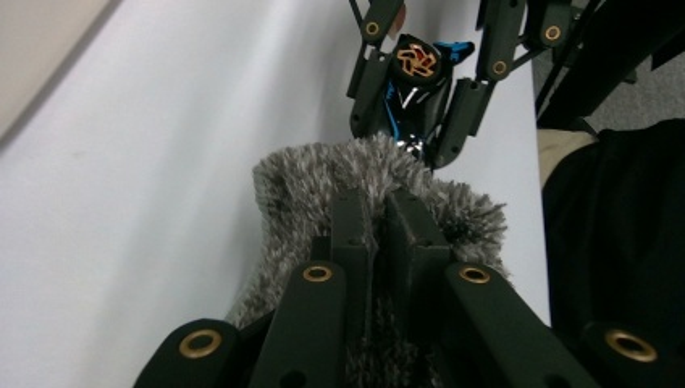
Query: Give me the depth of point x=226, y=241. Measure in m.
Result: 0.177
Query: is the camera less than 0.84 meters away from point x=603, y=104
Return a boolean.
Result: false
